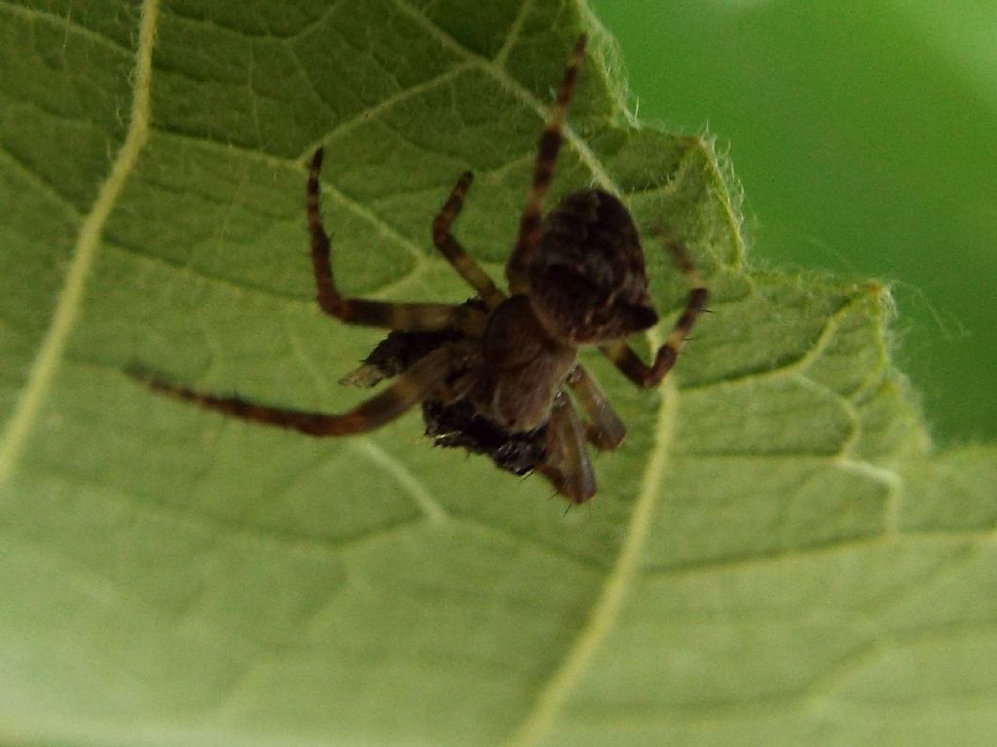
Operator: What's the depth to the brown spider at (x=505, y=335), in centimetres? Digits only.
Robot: 5.0
